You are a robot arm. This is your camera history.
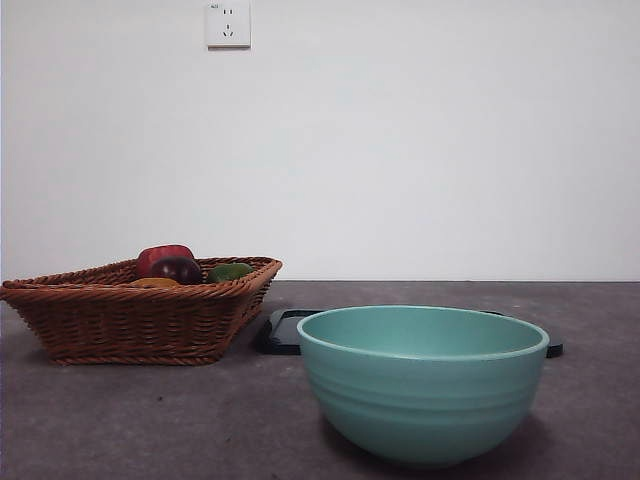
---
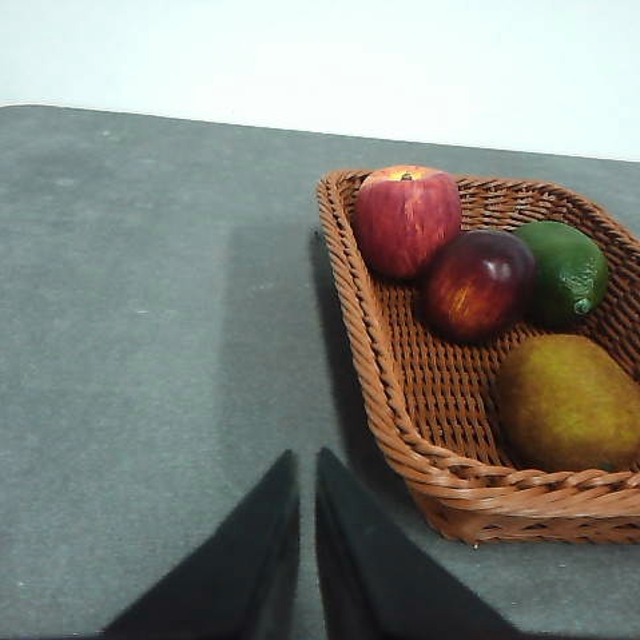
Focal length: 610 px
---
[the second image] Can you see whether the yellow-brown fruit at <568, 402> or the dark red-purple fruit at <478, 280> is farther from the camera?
dark red-purple fruit
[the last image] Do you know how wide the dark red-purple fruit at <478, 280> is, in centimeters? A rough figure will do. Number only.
7
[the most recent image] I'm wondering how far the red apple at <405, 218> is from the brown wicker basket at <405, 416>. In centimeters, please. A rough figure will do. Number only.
18
